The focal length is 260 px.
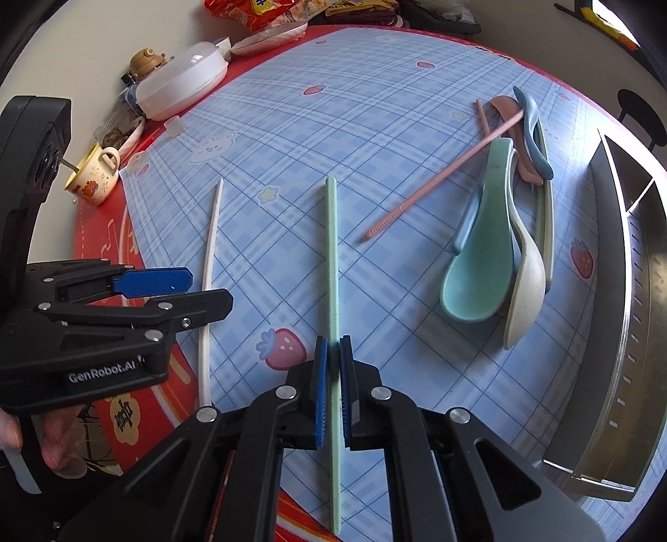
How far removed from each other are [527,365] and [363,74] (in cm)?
34.7

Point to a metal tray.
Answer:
(634, 334)

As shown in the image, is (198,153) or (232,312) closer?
(232,312)

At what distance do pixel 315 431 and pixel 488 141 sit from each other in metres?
0.211

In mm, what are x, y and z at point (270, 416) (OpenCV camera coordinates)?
(-18, 42, 67)

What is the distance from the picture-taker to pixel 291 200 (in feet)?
0.594

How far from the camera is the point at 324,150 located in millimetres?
197

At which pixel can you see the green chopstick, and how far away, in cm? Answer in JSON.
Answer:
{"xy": [332, 259], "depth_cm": 15.2}

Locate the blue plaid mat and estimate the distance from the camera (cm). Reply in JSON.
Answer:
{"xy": [375, 125], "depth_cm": 19.9}

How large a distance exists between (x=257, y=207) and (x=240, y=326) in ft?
0.303

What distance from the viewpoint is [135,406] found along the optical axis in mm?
144

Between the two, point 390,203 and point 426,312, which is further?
point 390,203

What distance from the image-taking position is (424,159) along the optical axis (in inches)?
6.74

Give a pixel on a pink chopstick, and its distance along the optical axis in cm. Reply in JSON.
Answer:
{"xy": [440, 176], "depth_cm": 15.0}

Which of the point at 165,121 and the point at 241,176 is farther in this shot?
the point at 165,121

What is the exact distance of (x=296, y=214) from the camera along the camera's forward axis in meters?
0.175

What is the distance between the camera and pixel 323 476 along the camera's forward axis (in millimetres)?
106

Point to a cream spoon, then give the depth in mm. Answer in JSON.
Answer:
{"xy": [525, 288], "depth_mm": 92}

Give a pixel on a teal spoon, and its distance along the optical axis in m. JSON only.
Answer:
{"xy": [480, 271], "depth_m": 0.117}

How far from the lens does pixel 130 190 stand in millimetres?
276

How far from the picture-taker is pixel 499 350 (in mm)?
112

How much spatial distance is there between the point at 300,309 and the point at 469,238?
4.08 inches

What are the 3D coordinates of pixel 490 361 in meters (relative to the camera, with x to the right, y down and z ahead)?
(0.083, 0.044, 0.111)
